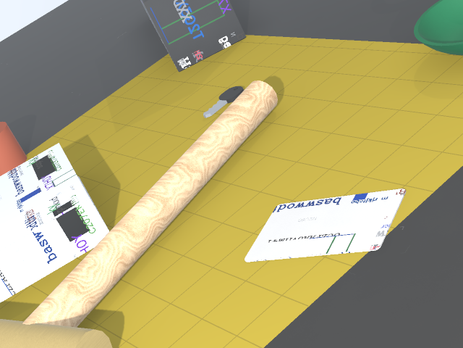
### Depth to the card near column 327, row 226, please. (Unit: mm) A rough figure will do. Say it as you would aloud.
five hundred sixty-one millimetres

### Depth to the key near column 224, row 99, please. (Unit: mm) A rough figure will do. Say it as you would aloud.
seven hundred seventy-eight millimetres

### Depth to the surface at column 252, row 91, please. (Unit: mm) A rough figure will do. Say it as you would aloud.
seven hundred ten millimetres

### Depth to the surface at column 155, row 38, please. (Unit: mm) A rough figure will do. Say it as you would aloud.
one thousand six millimetres

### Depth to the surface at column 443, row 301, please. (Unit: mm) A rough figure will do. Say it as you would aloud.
four hundred sixty-four millimetres

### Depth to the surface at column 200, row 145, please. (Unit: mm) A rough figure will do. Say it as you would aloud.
six hundred sixty-nine millimetres

